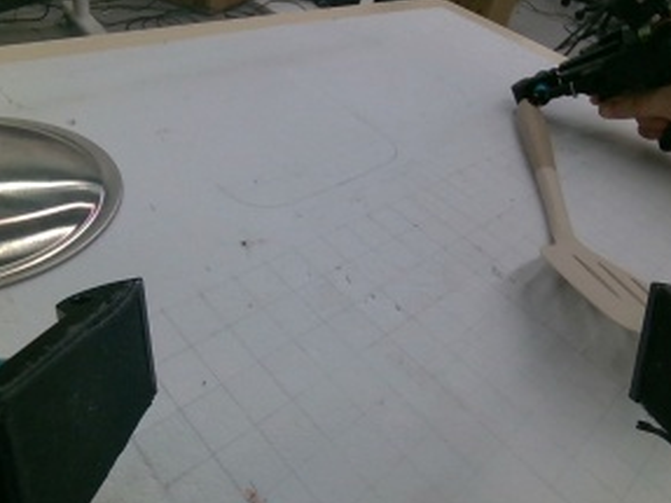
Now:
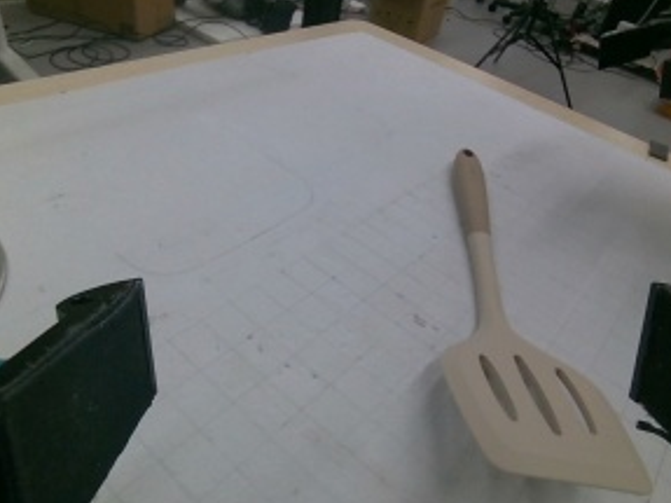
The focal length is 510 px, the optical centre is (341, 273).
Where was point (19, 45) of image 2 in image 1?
[99, 13]
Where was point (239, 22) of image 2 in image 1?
[308, 2]
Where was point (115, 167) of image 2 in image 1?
[214, 111]
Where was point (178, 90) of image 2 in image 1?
[269, 47]
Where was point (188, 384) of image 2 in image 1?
[283, 301]
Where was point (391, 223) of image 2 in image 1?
[470, 183]
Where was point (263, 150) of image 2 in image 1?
[348, 108]
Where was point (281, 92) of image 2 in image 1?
[365, 57]
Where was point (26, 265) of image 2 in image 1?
[139, 187]
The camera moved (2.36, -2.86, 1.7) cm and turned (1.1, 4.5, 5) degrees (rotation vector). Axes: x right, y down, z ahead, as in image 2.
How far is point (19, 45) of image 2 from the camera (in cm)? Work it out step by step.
Match in image 1: (99, 13)
Lens distortion: small
Without the rotation = (99, 13) rotated by (-1.1, -4.5, -5) degrees = (28, 39)
Parallax in x = 28 - 19 = 9 px, too small to triangulate
Estimated depth ≈ 187.6 cm
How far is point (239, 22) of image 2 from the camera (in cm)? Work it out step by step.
Match in image 1: (308, 2)
Lens distortion: small
Without the rotation = (308, 2) rotated by (-1.1, -4.5, -5) degrees = (245, 17)
Parallax in x = 245 - 239 = 6 px, too small to triangulate
Estimated depth ≈ 234.7 cm
